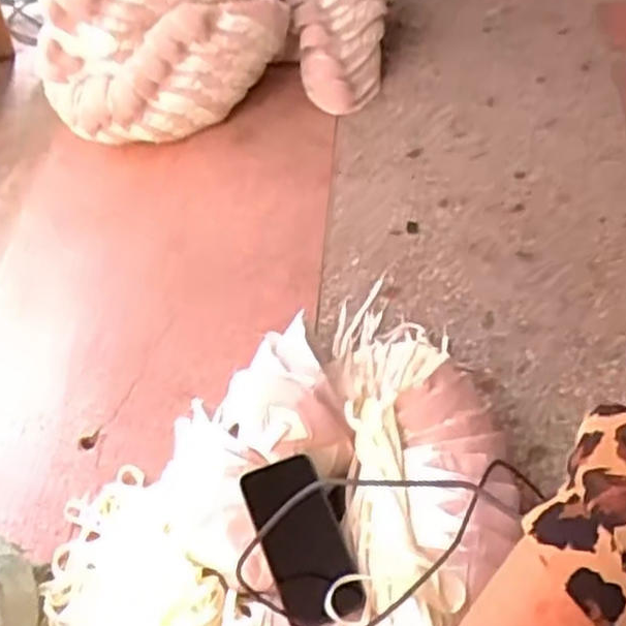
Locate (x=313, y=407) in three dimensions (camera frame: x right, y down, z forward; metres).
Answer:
(0.001, 0.103, 0.866)

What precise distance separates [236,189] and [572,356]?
0.626m

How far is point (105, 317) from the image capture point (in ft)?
3.907

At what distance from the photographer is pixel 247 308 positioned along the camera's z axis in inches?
47.69

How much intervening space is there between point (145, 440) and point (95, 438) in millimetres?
65

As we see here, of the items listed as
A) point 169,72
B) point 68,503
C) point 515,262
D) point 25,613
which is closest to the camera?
point 25,613

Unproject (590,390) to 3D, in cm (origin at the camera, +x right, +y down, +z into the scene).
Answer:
(40.1, 11.3, 113.4)

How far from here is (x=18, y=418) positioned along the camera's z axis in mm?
1074

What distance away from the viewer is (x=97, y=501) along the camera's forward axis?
98.9 cm

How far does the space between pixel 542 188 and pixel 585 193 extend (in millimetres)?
75

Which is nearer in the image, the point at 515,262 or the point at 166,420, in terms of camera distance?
the point at 166,420

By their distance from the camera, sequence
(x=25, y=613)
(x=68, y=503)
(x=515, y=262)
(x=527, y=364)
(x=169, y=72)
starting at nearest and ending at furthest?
(x=25, y=613), (x=68, y=503), (x=527, y=364), (x=515, y=262), (x=169, y=72)

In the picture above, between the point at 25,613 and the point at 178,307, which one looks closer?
the point at 25,613

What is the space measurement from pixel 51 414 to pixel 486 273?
67.6 centimetres

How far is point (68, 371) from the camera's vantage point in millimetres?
1128

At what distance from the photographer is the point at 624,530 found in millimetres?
293

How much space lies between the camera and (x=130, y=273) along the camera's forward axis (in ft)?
4.088

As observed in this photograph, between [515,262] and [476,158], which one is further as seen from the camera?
[476,158]

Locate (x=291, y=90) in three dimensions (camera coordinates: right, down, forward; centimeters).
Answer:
(-4.0, -43.1, 158.2)

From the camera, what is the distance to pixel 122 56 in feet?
4.650

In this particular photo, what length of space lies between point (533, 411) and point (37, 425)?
0.668 meters

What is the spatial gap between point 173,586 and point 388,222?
0.745 m

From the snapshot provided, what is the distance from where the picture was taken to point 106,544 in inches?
36.43
